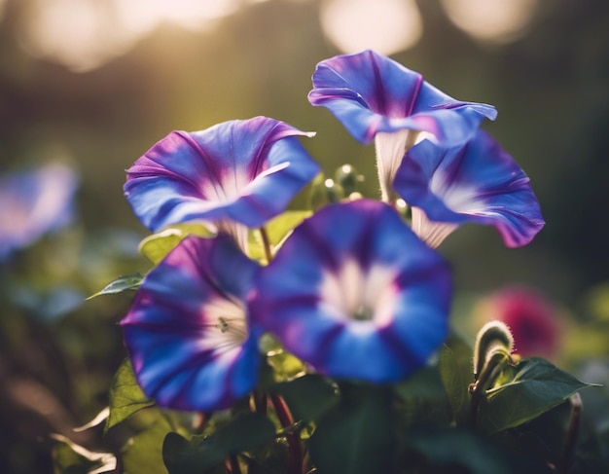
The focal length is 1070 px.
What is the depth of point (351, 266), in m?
0.387
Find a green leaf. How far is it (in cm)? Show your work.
Pixel: (525, 394)
Endpoints: (478, 419), (569, 374)
Span in pixels = sqrt((569 - 478)**2 + (419 - 374)**2) = 102 px
Actual span ~ 4.0 cm
Depth = focal length * actual span / span in pixels = 1070 * 4.0 / 102 = 42.0 cm
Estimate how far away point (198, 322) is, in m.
0.399
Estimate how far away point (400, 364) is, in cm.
35.3
